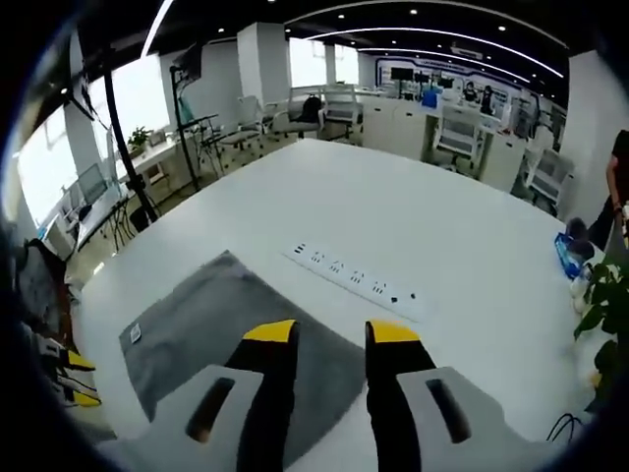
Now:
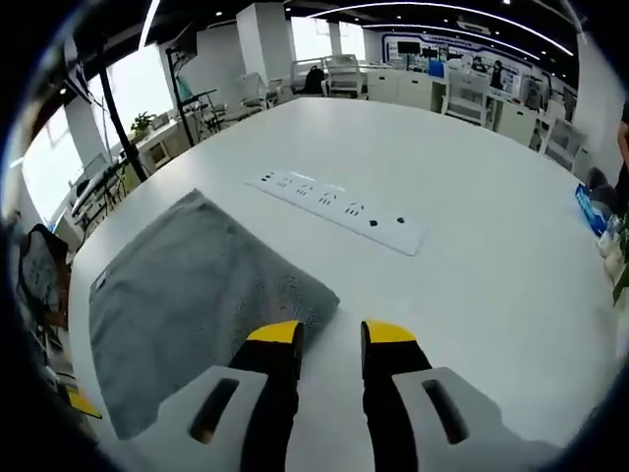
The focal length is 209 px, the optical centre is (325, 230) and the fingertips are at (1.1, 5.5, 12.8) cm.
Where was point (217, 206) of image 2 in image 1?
[256, 276]
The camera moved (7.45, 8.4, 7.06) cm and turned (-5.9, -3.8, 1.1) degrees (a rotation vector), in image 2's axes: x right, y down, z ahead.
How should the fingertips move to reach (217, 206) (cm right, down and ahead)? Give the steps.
In image 1: (256, 276)
Lens distortion: too large to triangulate
Depth by eye ~ 28.4 cm
Right of the camera ~ -16.3 cm
Down from the camera ~ -3.5 cm
Offset = (right, down, depth) - fingertips = (-16.3, -3.5, 28.4) - (1.1, 5.5, 12.8) = (-17.4, -9.0, 15.6) cm
Would the fingertips close on that exact spot? no
